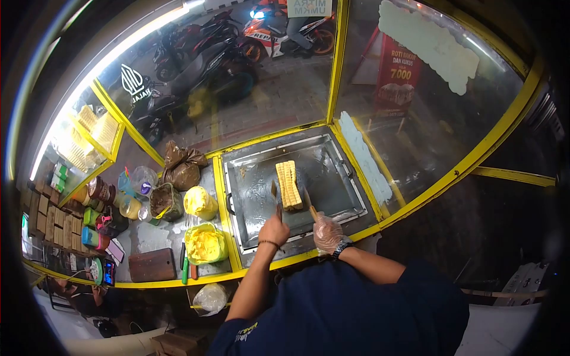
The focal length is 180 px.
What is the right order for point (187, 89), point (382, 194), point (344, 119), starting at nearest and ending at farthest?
point (382, 194) < point (344, 119) < point (187, 89)

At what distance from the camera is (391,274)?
1.125 ft

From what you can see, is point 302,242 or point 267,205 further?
point 267,205

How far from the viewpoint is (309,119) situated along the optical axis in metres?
1.99

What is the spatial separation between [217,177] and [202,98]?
52.4 cm

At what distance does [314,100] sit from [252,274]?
7.148 feet

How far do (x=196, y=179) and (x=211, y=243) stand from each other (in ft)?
1.01

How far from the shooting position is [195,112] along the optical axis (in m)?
0.89

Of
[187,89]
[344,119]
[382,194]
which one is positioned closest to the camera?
[382,194]

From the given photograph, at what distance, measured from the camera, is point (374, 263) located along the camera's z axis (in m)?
0.39

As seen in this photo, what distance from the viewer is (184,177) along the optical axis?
71.9cm

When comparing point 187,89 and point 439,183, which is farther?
point 187,89

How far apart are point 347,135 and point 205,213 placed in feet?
2.23

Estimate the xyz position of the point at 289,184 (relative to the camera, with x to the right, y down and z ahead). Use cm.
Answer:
(-0.3, 1.0, 69.4)

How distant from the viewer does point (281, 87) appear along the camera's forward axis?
7.507ft

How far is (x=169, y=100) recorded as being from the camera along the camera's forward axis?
161.0 cm

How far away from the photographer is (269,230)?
47.8 centimetres

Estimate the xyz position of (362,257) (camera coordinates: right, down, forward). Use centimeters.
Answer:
(18.8, 19.9, 42.6)

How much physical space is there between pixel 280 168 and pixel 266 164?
0.13 meters

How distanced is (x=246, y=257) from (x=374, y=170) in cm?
58.7

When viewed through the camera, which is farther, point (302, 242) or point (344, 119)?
point (344, 119)

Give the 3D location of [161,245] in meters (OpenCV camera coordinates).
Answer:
(-0.601, 0.295, 0.656)

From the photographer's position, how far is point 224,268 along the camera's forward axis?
24.61 inches
